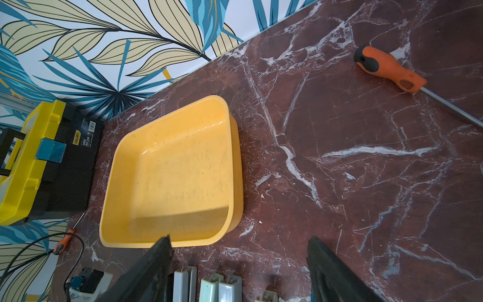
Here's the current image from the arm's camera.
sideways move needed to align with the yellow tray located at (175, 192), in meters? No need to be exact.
Estimate: 0.15 meters left.
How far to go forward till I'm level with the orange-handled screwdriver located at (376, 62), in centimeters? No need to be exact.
22 centimeters.
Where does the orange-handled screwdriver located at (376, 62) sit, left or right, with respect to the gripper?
Pretty sure it's right.
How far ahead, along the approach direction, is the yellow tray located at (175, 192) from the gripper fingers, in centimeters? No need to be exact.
25 centimeters from the fingertips.
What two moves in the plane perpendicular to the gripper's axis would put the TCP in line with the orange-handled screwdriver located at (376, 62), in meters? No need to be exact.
Shift 0.21 meters right and 0.08 meters up.
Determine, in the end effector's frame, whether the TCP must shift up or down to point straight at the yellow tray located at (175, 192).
The gripper should go down.
